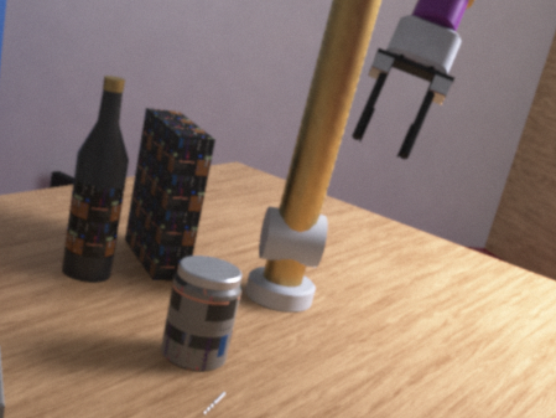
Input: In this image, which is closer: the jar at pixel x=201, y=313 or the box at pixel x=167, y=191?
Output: The jar
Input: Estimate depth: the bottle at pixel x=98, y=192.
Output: Approximately 1.20 meters
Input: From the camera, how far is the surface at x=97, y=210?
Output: Approximately 1.21 meters
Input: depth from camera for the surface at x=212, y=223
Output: Approximately 1.63 meters
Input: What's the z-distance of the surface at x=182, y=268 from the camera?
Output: Approximately 1.03 meters
